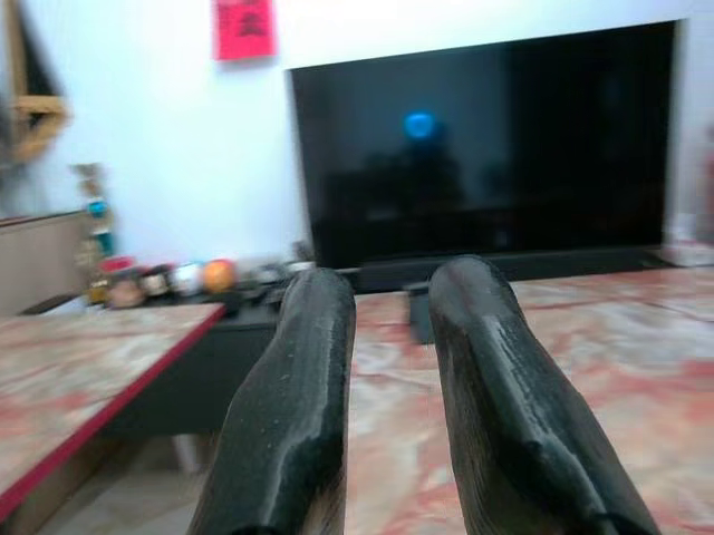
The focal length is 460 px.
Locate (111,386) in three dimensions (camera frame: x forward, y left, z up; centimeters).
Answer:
(62.2, 34.0, -16.9)

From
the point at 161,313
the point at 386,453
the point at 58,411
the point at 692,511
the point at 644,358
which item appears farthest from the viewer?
the point at 161,313

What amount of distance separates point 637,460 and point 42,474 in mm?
560

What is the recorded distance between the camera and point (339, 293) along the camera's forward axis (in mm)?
95

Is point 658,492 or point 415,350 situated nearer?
point 658,492

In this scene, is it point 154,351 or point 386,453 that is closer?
point 386,453

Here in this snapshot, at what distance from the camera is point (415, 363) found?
57.3 cm

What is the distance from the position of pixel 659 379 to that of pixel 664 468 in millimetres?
149

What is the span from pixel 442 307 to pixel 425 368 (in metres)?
0.485

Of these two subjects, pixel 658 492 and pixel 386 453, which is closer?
pixel 658 492

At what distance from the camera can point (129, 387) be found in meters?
0.617

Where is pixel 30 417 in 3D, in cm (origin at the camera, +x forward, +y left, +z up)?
(56.5, 40.9, -19.3)

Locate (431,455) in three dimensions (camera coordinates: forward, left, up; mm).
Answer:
(398, -64, -169)

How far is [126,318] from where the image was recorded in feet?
3.023

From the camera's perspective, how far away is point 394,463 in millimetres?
394

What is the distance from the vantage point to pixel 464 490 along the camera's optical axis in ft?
0.271

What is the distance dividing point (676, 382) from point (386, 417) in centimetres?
30.0

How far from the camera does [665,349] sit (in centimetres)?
53.1

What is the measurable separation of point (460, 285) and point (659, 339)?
59.0cm

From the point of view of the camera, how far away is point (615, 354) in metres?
0.532

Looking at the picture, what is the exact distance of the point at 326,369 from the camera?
0.218ft

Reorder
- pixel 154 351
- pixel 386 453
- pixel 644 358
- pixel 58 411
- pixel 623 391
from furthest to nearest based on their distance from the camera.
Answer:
1. pixel 154 351
2. pixel 58 411
3. pixel 644 358
4. pixel 623 391
5. pixel 386 453
